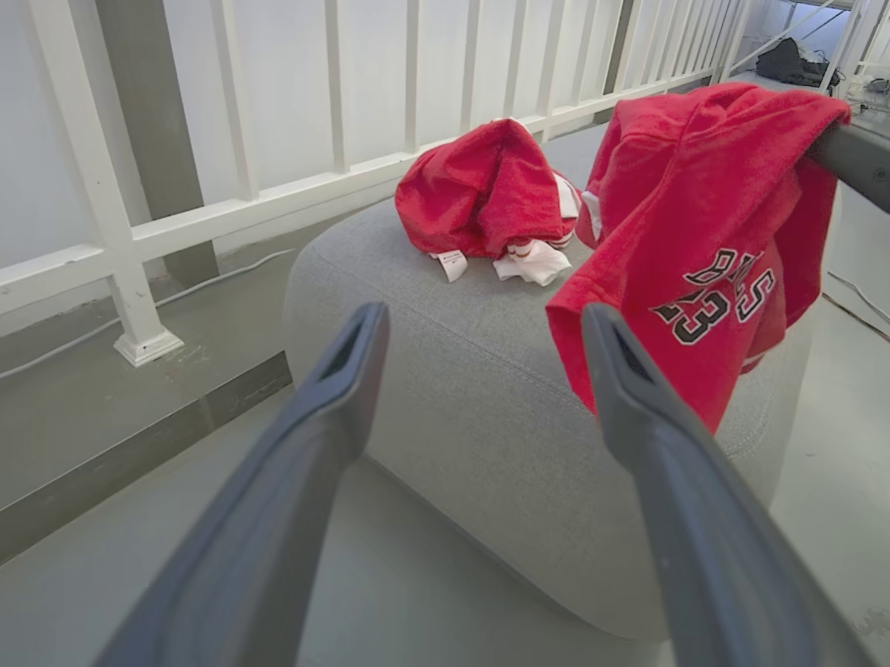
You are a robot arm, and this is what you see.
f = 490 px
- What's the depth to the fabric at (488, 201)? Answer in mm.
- 482 millimeters
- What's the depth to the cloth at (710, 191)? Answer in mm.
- 224 millimeters
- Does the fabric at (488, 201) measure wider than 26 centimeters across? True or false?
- false
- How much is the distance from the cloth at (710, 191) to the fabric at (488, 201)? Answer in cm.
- 27.7 centimeters
